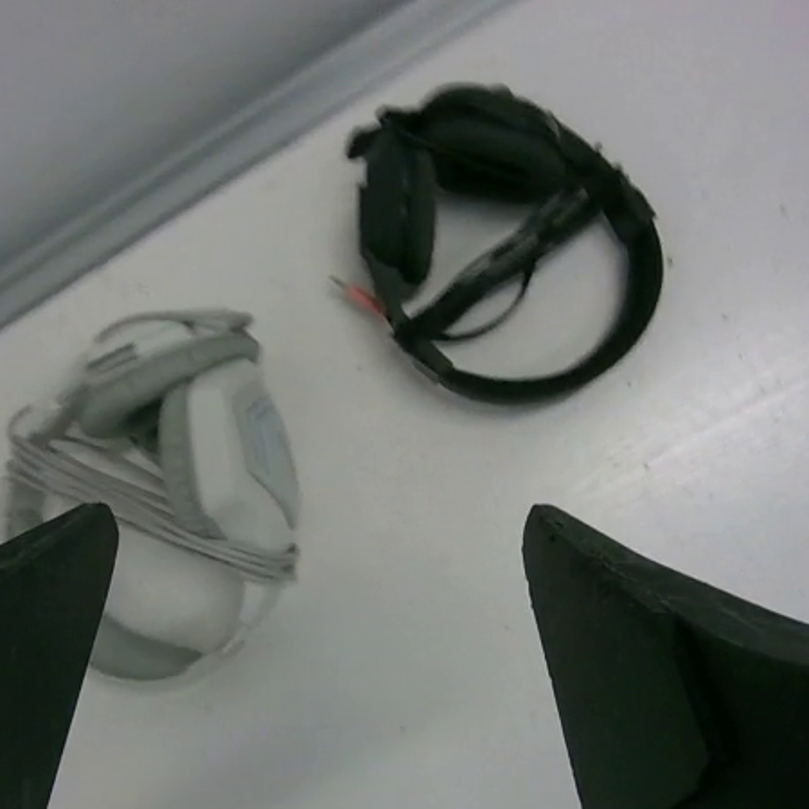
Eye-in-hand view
The TCP must translate sideways to align with the black headphones @ (479, 142), by 8.0 cm to the right.
Ignoring sideways offset, the black headphones @ (479, 142) are ahead of the fingertips along the approach axis by 28.2 cm.
